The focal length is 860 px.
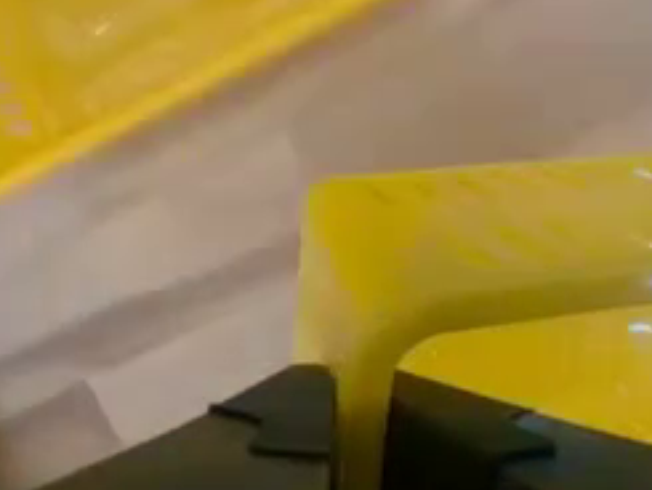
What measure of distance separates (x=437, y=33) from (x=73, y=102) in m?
0.118

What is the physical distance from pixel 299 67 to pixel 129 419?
0.132 m

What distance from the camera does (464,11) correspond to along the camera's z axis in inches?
10.30

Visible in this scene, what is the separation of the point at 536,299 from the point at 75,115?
0.733ft

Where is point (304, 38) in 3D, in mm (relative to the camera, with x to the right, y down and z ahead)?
(-7, -64, 268)

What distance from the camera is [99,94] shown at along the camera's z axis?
10.86 inches

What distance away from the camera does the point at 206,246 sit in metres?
0.282

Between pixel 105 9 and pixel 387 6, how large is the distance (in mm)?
89

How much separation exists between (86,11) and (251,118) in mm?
63

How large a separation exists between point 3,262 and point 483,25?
0.175m

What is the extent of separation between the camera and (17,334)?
0.293 metres

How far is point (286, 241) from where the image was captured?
0.279 meters

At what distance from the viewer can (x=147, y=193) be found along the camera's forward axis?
11.04 inches

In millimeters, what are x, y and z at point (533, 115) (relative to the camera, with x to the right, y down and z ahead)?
(61, -39, 264)

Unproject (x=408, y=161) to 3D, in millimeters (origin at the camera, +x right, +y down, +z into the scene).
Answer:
(25, -26, 271)

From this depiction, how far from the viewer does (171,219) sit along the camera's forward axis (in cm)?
28.1

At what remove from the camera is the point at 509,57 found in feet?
0.861

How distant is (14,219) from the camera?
0.286 meters
